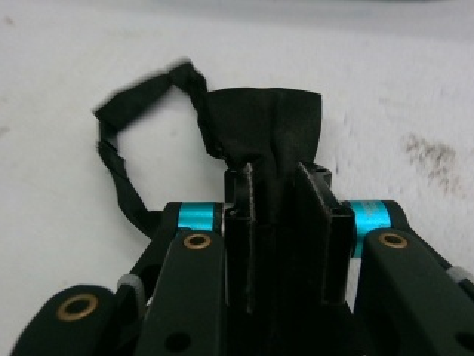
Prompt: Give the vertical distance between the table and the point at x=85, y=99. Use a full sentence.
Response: The point at x=85, y=99 is 0 mm above the table.

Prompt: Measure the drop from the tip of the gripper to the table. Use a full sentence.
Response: The fingertips are 17 mm off the table.

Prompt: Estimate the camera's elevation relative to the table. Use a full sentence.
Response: The camera is 114 mm above the table.

